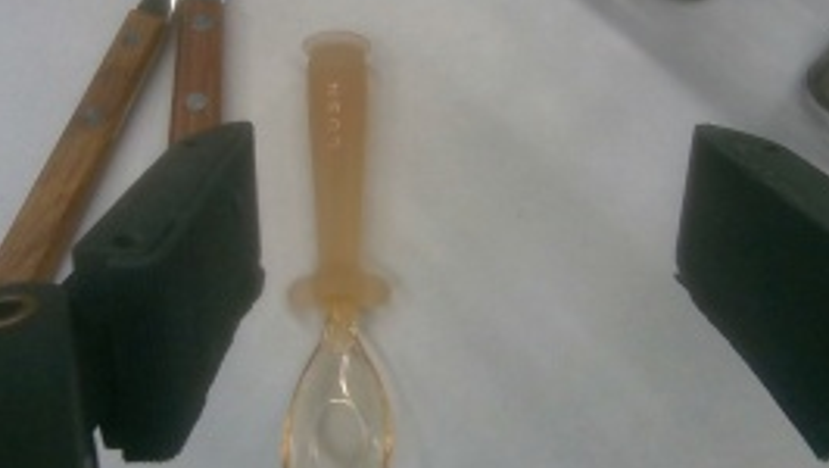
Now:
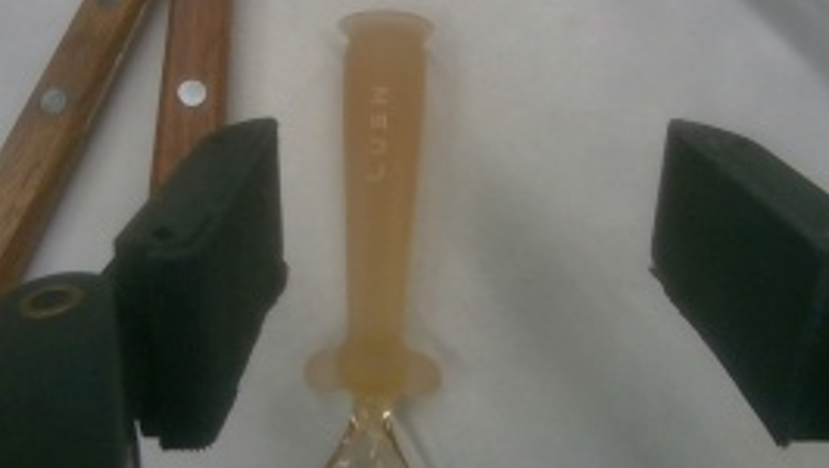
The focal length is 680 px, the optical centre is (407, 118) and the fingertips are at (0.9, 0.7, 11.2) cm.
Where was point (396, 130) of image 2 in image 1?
[347, 115]
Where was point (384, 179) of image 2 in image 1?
[341, 146]
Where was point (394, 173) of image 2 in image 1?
[347, 143]
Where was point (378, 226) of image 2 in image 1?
[336, 181]
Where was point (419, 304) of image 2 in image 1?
[371, 242]
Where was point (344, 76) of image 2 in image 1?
[307, 84]
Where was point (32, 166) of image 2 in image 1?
[76, 163]
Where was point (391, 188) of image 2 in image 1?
[346, 152]
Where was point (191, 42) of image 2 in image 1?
[194, 66]
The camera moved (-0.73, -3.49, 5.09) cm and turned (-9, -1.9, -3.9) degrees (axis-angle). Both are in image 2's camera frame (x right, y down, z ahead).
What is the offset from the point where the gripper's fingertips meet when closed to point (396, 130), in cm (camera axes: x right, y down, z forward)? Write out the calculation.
In image 1: (347, 115)
Lens distortion: small
With the camera's turn undone = (347, 115) rotated by (9, 1.9, 3.9) degrees = (373, 4)
Parallax in y = 4 - 130 = -126 px
Pixels from centre = 4 - 118 = -114 px
Depth = (focal length * move down - pixels from centre * move ahead) / parallax = (680 * (-3.49) - (-114) * 5.09) / (-126) = (-2373.2 - (-580.26)) / (-126) = -1792.94 / (-126) = 14.2 cm
Right of the camera = (x - centre x) * depth / focal length = (396 - 407) * 14.2 / 680 = -0.2 cm
Down from the camera = (y - centre y) * depth / focal length = (130 - 118) * 14.2 / 680 = 0.3 cm
From the fingertips = (right, down, depth) - fingertips = (-0.2, 0.3, 14.2) - (0.9, 0.7, 11.2) = (-1.1, -0.4, 3.0) cm
Between the fingers? no
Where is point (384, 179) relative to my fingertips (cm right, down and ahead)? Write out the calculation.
In image 1: (341, 146)
Lens distortion: small
With the camera's turn undone = (341, 146) rotated by (9, 1.9, 3.9) degrees = (365, 35)
Parallax in y = 35 - 179 = -144 px
Pixels from centre = 35 - 118 = -83 px
Depth = (focal length * move down - pixels from centre * move ahead) / parallax = (680 * (-3.49) - (-83) * 5.09) / (-144) = (-2373.2 - (-422.47)) / (-144) = -1950.73 / (-144) = 13.5 cm
Right of the camera = (x - centre x) * depth / focal length = (384 - 407) * 13.5 / 680 = -0.5 cm
Down from the camera = (y - centre y) * depth / focal length = (179 - 118) * 13.5 / 680 = 1.2 cm
From the fingertips = (right, down, depth) - fingertips = (-0.5, 1.2, 13.5) - (0.9, 0.7, 11.2) = (-1.4, 0.5, 2.3) cm
Between the fingers? no
